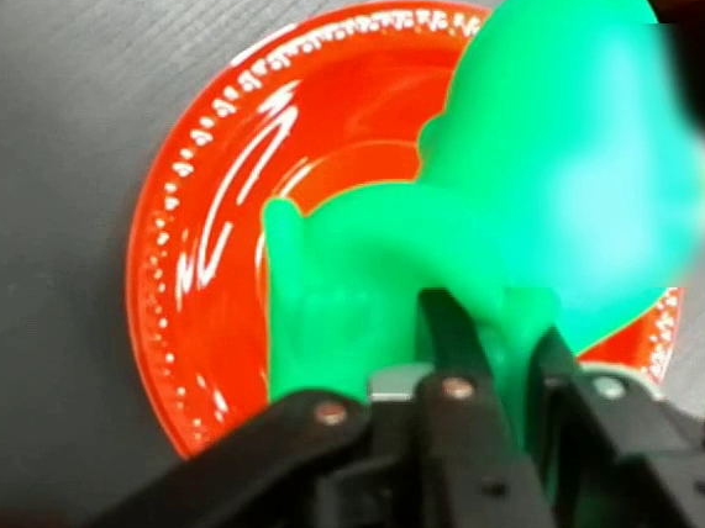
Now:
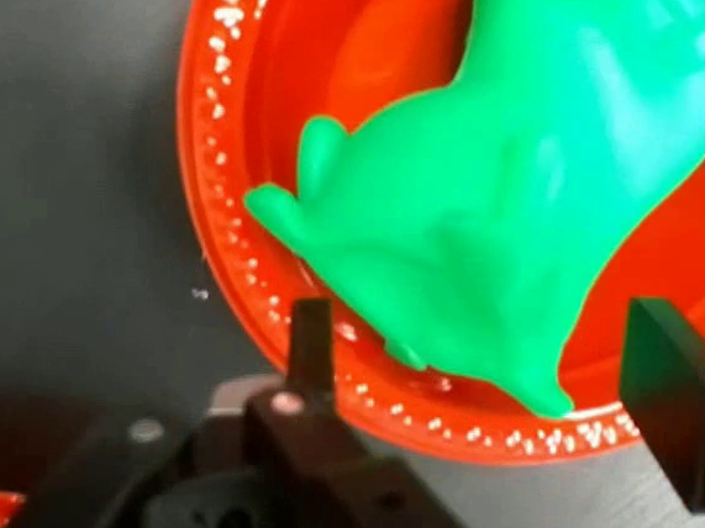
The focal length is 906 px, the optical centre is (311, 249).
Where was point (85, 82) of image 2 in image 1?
[87, 253]
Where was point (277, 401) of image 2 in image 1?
on the gripper
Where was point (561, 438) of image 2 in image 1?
out of view
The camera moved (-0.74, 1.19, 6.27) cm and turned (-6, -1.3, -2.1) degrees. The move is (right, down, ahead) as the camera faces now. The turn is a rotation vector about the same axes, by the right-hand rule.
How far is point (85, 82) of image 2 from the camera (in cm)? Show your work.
In image 1: (87, 253)
Lens distortion: small
Without the rotation = (87, 253) rotated by (6, 1.3, 2.1) degrees = (109, 150)
Parallax in y = 150 − 82 = 68 px
Pixels from centre = 150 − 249 = -99 px
Depth = (focal length × move down − pixels from centre × move ahead) / parallax = (906 × 1.19 − (-99) × 6.27) / 68 = (1078.14 − (-620.73)) / 68 = 1698.87 / 68 = 25.0 cm
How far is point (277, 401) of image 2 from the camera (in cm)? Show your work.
In image 1: it moves with the camera, so can't triangulate
Depth by eye ≈ 12.4 cm
